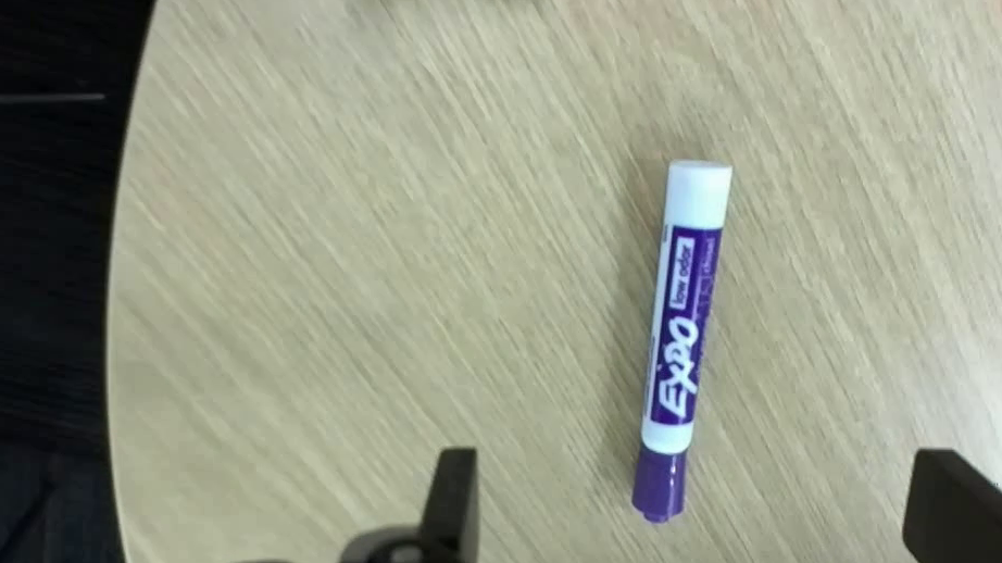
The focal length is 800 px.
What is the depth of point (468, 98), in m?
0.24
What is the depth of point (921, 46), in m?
0.24
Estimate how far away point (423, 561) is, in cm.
11.5
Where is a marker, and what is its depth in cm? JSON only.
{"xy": [701, 179], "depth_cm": 23.8}
